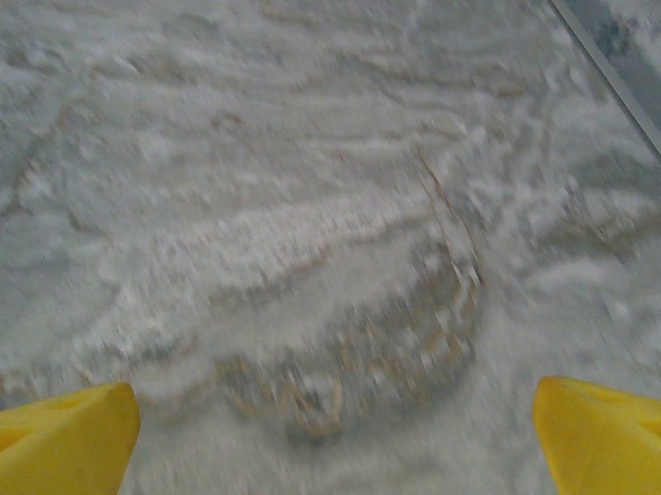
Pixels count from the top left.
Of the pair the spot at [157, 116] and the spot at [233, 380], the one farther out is the spot at [157, 116].
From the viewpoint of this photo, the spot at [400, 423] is 0.145 m away.
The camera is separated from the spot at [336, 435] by 0.141 m.
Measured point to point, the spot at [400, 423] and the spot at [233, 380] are 0.062 m apart.
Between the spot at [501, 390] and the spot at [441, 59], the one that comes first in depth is the spot at [501, 390].
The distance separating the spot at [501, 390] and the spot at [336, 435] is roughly 0.066 m.
